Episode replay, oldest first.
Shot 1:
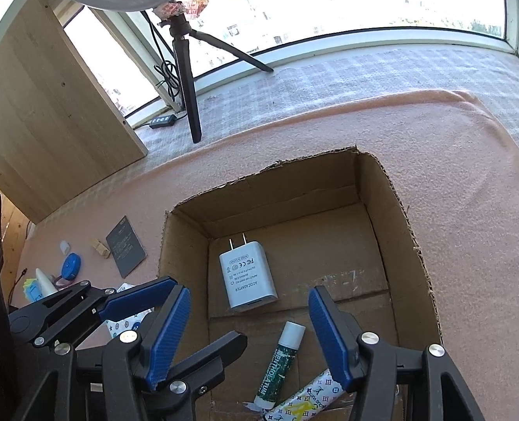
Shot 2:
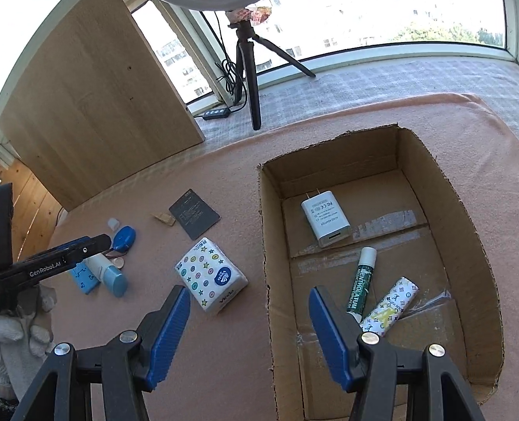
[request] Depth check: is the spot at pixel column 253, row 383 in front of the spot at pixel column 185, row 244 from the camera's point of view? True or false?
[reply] True
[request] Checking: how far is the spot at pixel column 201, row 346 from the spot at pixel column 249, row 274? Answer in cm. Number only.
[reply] 9.9
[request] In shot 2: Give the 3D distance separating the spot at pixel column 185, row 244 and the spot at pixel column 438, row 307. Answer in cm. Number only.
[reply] 31.2
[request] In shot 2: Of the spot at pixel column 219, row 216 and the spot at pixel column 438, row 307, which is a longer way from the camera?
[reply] spot at pixel column 219, row 216
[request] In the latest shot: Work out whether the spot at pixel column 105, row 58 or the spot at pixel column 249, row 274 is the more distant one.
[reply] spot at pixel column 105, row 58
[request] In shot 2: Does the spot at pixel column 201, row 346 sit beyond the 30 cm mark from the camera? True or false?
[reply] False
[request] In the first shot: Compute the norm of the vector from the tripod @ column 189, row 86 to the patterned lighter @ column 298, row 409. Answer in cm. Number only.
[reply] 38.4
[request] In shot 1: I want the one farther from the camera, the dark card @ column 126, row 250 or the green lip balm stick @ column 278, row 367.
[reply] dark card
